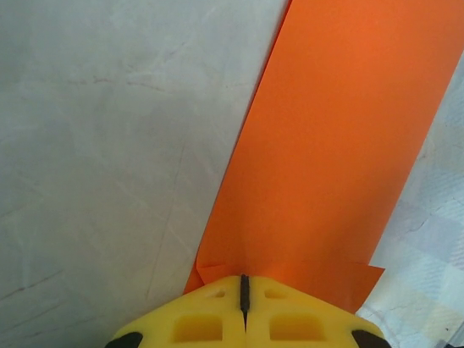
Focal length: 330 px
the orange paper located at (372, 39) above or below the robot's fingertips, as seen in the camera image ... above
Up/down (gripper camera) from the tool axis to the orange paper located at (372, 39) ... up
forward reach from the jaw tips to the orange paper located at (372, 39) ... 1.5 inches
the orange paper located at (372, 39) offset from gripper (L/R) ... 1.5 inches right
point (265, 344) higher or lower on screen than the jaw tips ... lower
